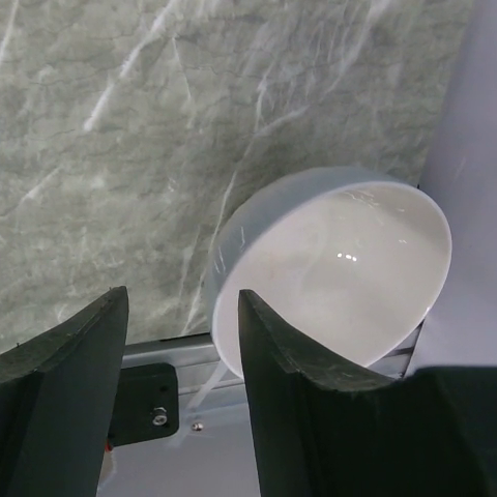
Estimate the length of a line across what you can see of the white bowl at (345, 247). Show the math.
Real size ≈ 11.5 cm
Edge pixels: (206, 278), (450, 258)
Apparent size = √((450 - 206)² + (278 - 258)²) = 245 px
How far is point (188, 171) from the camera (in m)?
0.209
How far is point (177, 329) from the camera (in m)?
0.264
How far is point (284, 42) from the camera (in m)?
0.187
